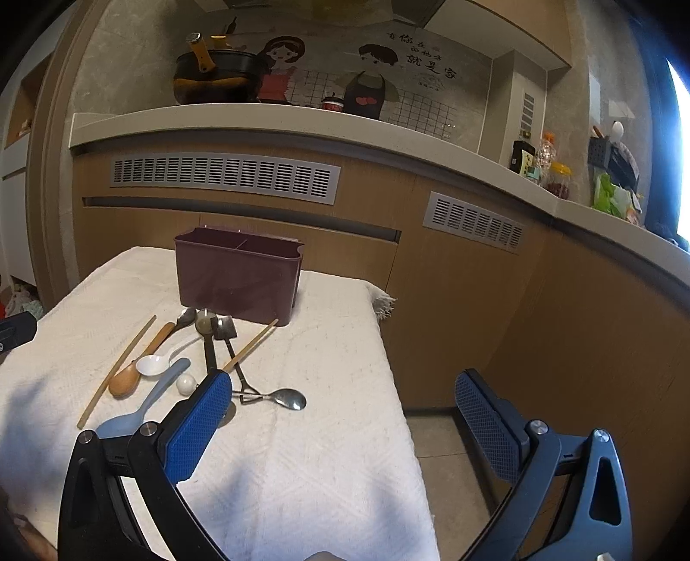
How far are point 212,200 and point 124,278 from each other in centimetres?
23.9

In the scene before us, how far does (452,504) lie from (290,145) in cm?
101.3

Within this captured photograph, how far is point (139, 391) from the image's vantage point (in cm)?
20.5

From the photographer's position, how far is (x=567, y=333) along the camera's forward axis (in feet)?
1.56

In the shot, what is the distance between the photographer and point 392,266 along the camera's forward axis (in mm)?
572

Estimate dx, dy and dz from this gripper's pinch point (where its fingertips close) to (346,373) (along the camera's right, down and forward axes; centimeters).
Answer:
(0.4, 6.1, 18.5)

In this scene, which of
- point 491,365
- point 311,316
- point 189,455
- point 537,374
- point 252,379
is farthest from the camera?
point 491,365

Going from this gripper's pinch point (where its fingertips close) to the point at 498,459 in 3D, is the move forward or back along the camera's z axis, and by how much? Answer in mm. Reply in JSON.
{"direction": "back", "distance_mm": 67}

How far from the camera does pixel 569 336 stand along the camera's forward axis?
46.7cm

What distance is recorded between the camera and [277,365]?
0.30 m

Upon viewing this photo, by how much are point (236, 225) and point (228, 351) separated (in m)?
0.31

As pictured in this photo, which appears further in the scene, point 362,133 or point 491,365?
point 491,365

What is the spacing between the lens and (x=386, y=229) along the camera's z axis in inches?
21.25

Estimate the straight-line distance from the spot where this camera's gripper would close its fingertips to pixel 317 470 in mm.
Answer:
133

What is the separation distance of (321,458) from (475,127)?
129.2 cm

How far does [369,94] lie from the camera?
33.21 inches

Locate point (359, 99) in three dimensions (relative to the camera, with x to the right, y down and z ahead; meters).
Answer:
(0.068, -0.770, 0.854)

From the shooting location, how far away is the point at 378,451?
0.22m

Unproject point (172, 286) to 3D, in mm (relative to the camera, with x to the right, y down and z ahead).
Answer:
(-298, -11, 395)

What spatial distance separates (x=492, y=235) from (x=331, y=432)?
1.834 feet

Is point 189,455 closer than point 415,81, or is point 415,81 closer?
point 189,455

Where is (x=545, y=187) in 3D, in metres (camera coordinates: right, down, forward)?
(0.723, -0.378, 0.685)

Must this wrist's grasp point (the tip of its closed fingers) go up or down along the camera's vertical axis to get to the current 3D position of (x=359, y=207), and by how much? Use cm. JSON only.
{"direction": "up", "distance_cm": 20.7}

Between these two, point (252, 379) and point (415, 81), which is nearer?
point (252, 379)

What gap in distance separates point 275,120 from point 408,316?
0.52 meters

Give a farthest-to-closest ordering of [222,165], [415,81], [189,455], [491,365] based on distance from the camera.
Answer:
[415,81]
[491,365]
[222,165]
[189,455]

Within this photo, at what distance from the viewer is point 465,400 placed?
0.09 meters
